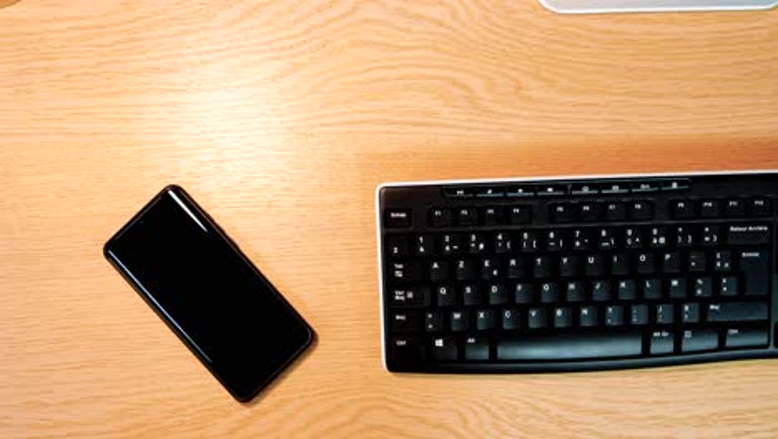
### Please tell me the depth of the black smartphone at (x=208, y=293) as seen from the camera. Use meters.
That's 0.799 m.

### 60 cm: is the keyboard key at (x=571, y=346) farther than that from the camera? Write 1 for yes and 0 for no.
1

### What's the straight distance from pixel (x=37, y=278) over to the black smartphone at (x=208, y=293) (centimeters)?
~12.9 cm

